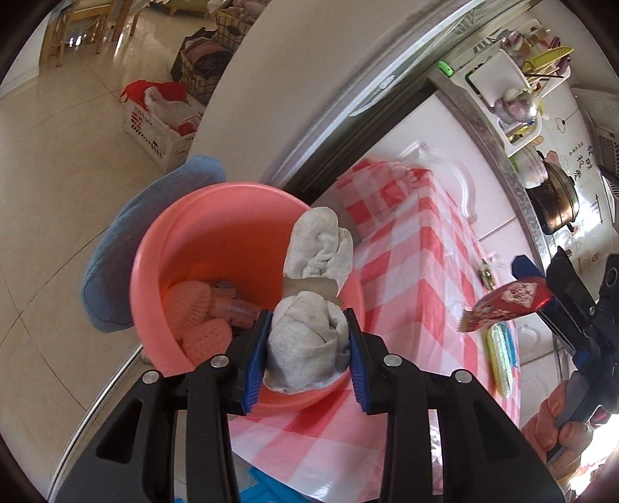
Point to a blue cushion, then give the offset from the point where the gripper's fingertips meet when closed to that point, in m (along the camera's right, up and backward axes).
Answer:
(116,263), offset (-0.169, 0.028, -0.026)

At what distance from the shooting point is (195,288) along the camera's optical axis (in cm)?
31.0

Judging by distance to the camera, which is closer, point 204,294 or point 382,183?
point 204,294

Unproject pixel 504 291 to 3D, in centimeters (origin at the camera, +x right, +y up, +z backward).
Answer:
(13.4, -2.5, -12.3)

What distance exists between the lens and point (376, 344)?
90 millimetres

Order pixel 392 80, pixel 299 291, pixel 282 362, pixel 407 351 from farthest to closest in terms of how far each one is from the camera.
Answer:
pixel 392 80, pixel 407 351, pixel 299 291, pixel 282 362

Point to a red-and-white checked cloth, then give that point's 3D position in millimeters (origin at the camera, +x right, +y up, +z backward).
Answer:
(422, 279), at (116, -24, -229)

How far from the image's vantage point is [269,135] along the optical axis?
33.3 centimetres

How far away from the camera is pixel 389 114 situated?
21.03 inches

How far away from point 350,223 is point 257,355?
0.625 m

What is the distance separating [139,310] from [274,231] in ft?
0.621

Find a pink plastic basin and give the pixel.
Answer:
[186, 232]

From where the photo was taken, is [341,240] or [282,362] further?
[341,240]

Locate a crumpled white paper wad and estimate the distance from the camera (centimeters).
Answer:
[310,341], 9.2 centimeters

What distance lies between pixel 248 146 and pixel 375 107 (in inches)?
16.99

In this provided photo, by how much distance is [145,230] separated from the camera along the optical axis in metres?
0.180

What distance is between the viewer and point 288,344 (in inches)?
3.62

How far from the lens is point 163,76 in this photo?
0.793 m

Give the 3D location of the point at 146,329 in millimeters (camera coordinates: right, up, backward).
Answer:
(-99, -44, -113)

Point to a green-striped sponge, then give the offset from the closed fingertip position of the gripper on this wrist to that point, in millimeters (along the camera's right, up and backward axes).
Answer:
(501, 360), offset (293, -126, -120)

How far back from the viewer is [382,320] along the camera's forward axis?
0.237m

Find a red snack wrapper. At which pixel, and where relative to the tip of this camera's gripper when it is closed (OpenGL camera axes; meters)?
(507, 306), offset (0.133, 0.001, 0.013)

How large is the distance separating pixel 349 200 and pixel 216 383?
60.8cm
